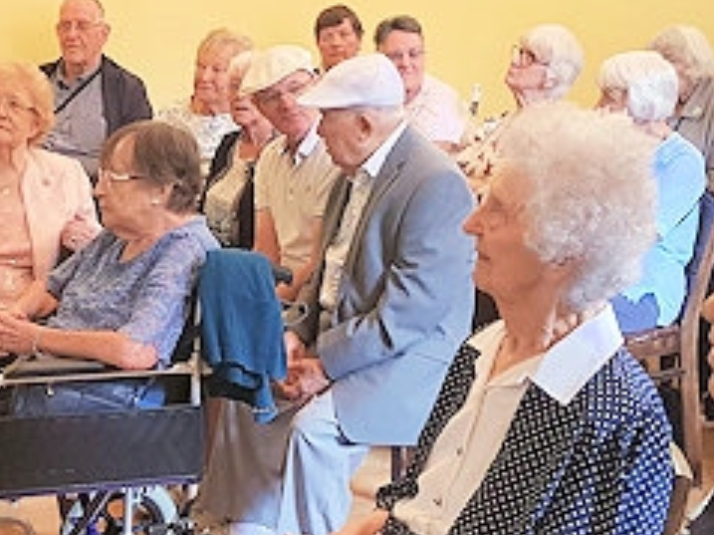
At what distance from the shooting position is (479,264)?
6.54 feet

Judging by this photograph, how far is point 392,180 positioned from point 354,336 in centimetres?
34

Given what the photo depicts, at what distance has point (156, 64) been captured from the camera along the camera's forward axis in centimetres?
567

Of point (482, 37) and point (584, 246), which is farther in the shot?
point (482, 37)

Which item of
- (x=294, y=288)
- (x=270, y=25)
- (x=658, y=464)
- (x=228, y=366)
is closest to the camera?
(x=658, y=464)

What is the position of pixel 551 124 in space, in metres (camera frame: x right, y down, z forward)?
(0.24, -0.18, 1.97)

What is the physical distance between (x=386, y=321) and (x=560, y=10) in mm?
3538

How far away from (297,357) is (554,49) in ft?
6.88

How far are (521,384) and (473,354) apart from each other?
16 cm

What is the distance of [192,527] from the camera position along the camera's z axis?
3.21 meters

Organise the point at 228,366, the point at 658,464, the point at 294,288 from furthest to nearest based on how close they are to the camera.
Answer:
the point at 294,288
the point at 228,366
the point at 658,464

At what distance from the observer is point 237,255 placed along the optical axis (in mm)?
2870

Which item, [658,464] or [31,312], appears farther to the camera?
[31,312]

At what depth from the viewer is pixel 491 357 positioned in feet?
6.66

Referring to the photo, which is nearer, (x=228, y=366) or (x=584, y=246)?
(x=584, y=246)

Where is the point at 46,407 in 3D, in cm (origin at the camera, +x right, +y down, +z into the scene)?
(-57, 26, 274)

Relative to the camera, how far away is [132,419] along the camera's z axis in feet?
9.17

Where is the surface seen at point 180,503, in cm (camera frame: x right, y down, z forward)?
(-42, 57, 360)

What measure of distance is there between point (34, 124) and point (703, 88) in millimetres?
3026

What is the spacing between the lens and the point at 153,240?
2.99 meters

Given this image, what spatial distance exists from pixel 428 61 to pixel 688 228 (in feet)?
7.06

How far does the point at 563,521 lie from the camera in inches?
71.2

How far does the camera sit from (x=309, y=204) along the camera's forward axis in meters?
3.68
